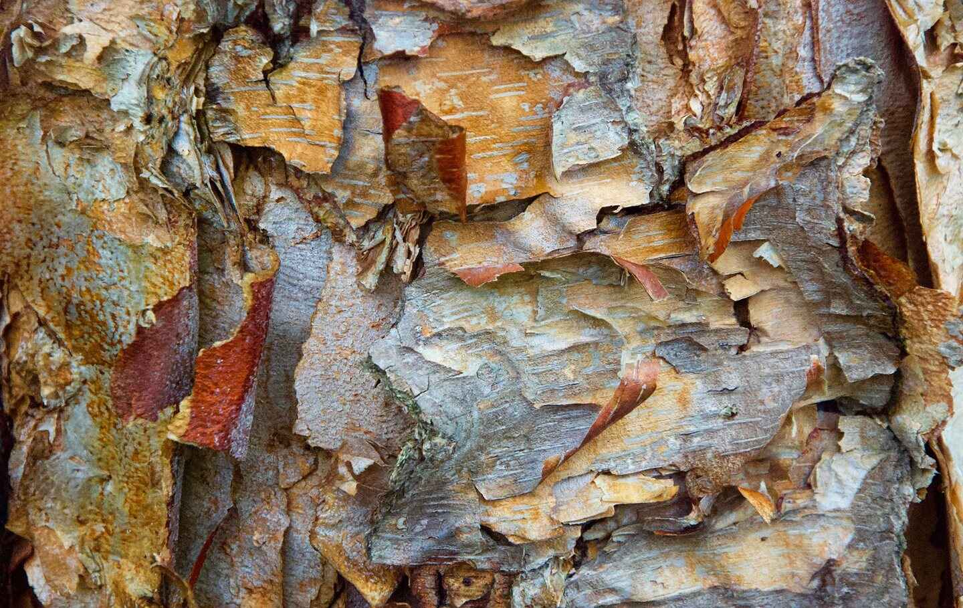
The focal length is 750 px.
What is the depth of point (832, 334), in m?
0.240
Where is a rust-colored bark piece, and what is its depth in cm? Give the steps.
Location: (229, 376)
Opposite edges: (201, 445), (275, 256)
Span in pixels = √((275 - 201)² + (445 - 256)²) = 203 px
Real span ≈ 6.0 cm
Depth = focal length · real span / span in pixels = 750 · 6.0 / 203 = 22.2 cm
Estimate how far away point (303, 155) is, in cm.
23.0
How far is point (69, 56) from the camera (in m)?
0.216
